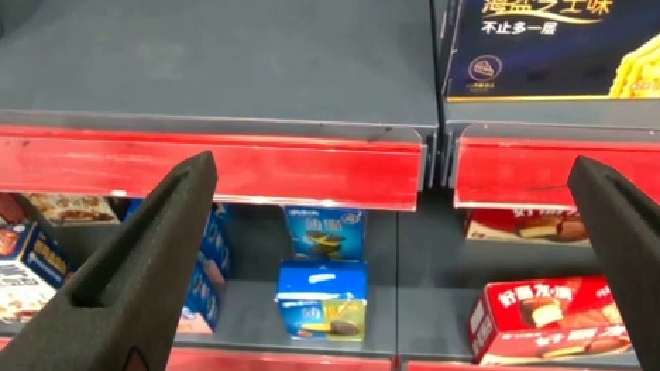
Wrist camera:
Operator: How much distance separates the camera from pixel (75, 105)?
A) 0.278 metres
B) 0.478 metres
C) 0.823 metres
Robot: A) 0.278 metres
Operator: I'm checking: pixel (561, 261) further than 1.1 metres from the camera?
A) Yes
B) No
Robot: B) No
Operator: Does the camera see pixel (98, 21) from a shorter distance than pixel (24, 177)?
A) Yes
B) No
Robot: B) No
Operator: Find the distance between pixel (375, 254) and the camera.
A) 1.111 metres
B) 0.244 metres
C) 0.405 metres
D) 0.670 metres
Robot: D) 0.670 metres
Operator: Compared to pixel (74, 17), how much farther from the lens is pixel (404, 284)?
A) 0.203 metres
B) 0.309 metres
Robot: B) 0.309 metres
